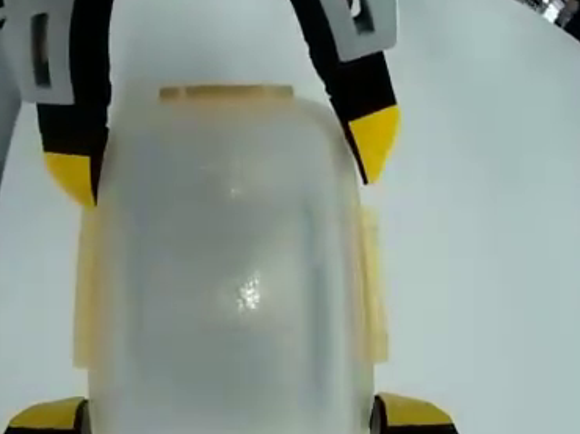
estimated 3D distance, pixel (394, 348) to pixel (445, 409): 66 millimeters.
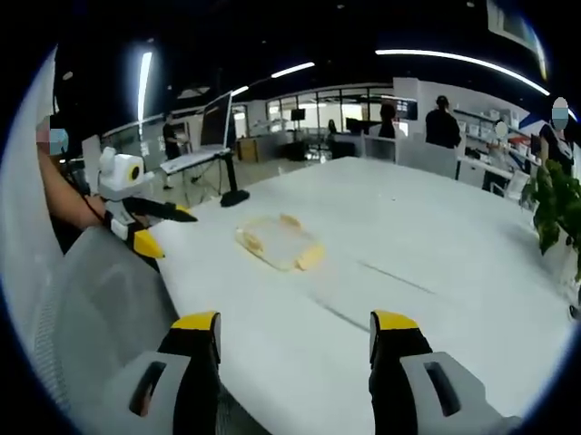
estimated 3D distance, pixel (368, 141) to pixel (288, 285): 2161 millimeters.
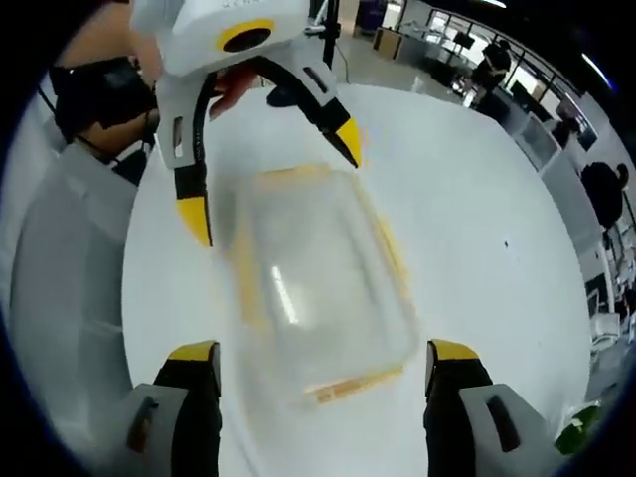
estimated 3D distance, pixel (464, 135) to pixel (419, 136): 205 millimeters.
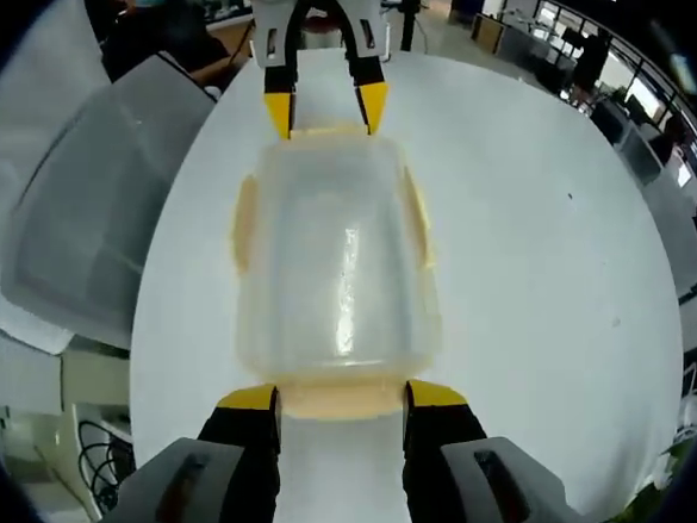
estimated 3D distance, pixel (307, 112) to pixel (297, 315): 300 millimeters.
